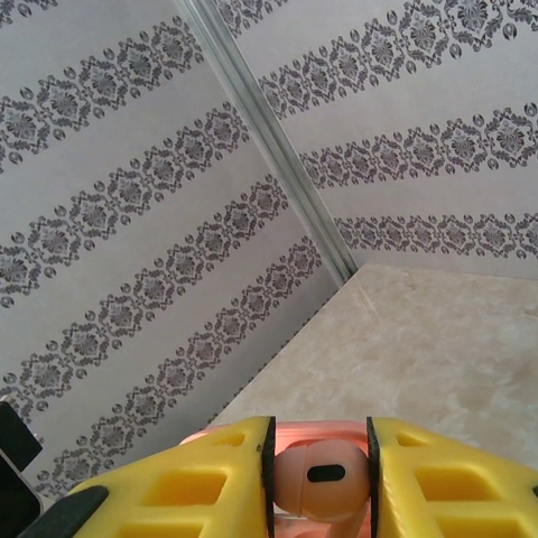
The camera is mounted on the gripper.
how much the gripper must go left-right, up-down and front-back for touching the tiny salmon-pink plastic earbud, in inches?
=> Left by 0.0 inches, then down by 0.0 inches, then back by 0.4 inches
